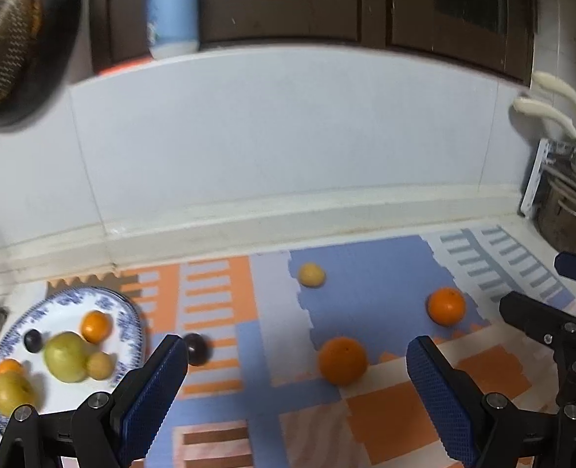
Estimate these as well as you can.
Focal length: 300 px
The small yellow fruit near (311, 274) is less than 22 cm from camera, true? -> no
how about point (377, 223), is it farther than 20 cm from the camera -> yes
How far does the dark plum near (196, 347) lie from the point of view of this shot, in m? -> It's roughly 0.239 m from the lens.
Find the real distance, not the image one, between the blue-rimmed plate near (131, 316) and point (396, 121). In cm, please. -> Somewhere around 39.5 cm.
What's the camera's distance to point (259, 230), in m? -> Looks like 0.393 m.
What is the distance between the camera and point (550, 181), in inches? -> 14.8 in.
